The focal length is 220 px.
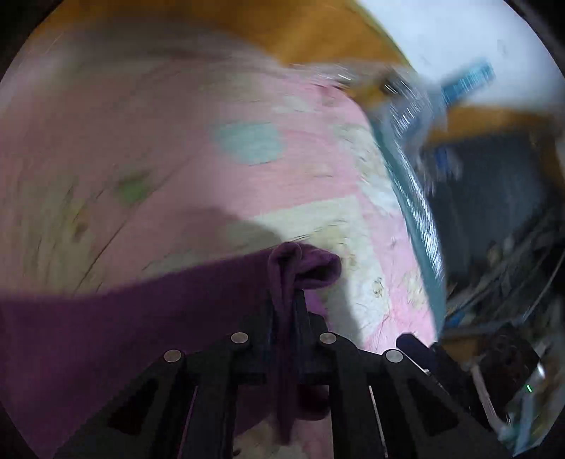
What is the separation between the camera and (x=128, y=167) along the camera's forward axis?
16.2 cm

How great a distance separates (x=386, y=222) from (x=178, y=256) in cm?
40.5

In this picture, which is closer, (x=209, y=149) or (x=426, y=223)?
(x=209, y=149)

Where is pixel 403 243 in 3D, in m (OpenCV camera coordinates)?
(0.288, 0.013, 0.457)

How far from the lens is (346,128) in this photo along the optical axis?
0.425 meters

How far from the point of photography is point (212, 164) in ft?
0.722

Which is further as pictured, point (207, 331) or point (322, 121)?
point (322, 121)

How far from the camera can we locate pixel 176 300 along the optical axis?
0.168 metres

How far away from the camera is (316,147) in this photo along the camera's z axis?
347mm

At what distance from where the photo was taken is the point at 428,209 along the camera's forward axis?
0.564 meters

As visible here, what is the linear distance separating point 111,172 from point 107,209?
38 millimetres

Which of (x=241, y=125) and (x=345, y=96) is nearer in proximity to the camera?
(x=241, y=125)

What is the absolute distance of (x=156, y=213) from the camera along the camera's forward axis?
174mm

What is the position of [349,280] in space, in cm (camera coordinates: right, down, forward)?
(10.2, 6.4, 31.1)

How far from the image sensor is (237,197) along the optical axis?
9.09 inches

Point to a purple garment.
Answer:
(124, 318)

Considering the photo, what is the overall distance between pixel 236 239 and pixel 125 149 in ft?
0.500

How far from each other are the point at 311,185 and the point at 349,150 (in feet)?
0.563
